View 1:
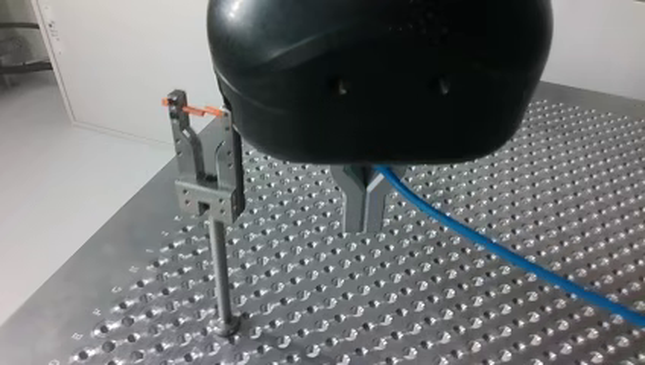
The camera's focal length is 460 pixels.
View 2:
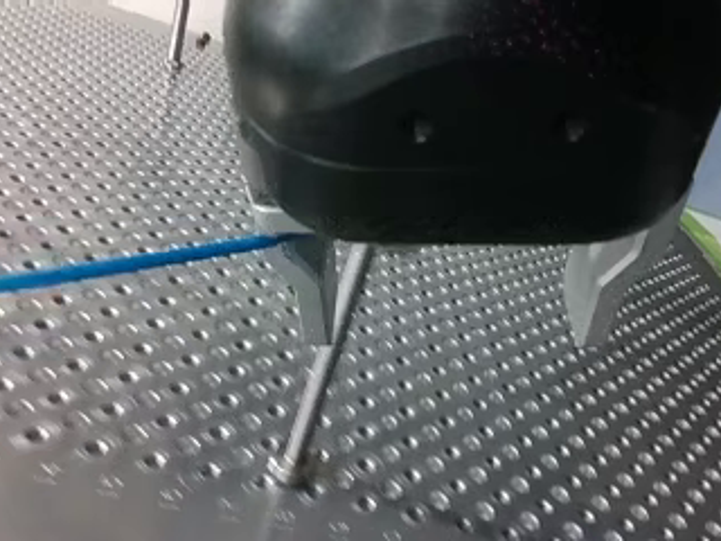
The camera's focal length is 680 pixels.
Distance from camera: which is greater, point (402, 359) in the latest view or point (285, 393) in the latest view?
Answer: point (402, 359) in the latest view
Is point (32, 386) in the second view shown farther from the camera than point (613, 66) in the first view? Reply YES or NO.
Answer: NO
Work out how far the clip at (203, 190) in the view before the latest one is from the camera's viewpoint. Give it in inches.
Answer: 8.8 inches
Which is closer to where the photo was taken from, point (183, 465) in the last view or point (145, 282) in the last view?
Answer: point (183, 465) in the last view
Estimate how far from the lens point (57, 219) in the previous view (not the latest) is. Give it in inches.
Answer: 51.9 inches
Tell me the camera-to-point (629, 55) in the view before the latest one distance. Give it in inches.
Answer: 39.4 inches
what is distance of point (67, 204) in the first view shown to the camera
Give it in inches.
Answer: 53.8 inches
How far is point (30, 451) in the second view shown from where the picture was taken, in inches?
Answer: 9.4 inches
